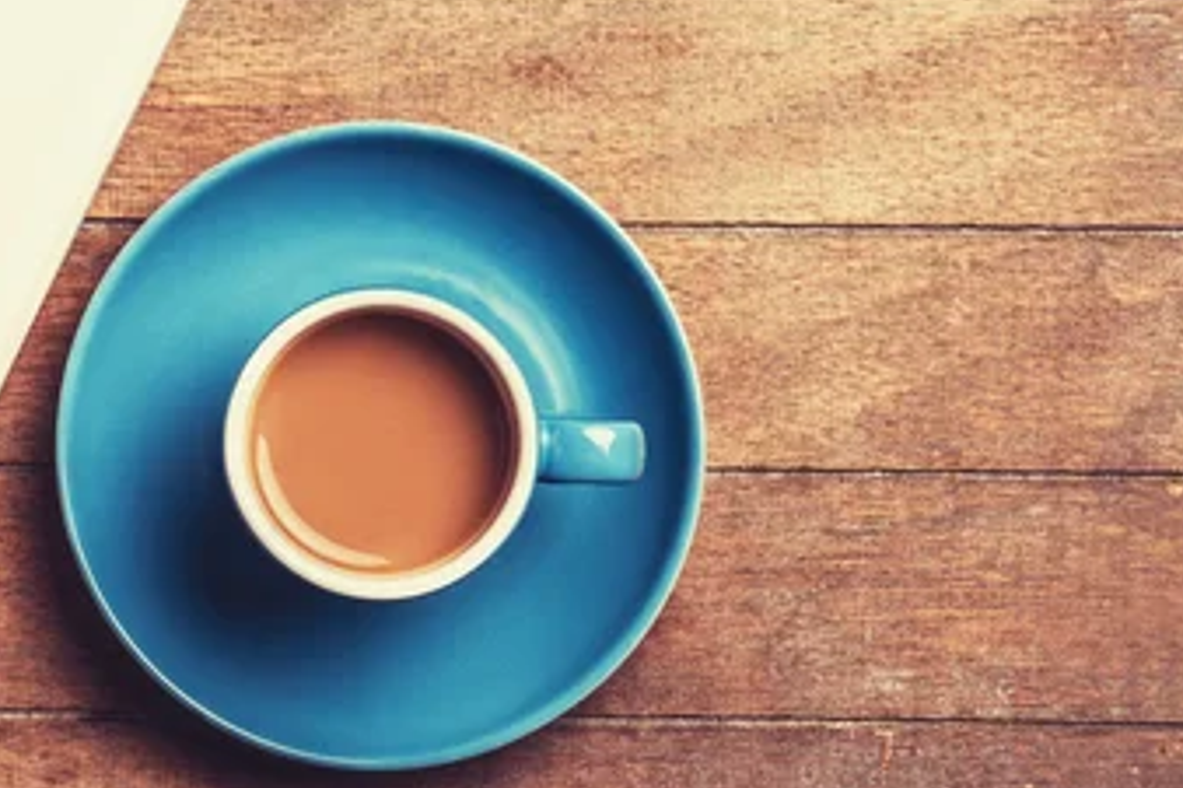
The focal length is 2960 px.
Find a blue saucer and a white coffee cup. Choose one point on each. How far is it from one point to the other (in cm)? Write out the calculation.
Blue saucer: pixel (271, 611), depth ~ 61.5 cm
White coffee cup: pixel (519, 415), depth ~ 58.0 cm
Gap across the image ~ 6.2 cm
Depth gap = 61.5 - 58.0 = 3.5 cm
Straight-line distance = sqrt(gap across the image**2 + depth gap**2) = sqrt(6.2**2 + 3.5**2) = 7.1 cm
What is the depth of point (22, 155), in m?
0.55
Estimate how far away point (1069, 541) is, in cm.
64.5
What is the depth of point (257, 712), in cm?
61.5
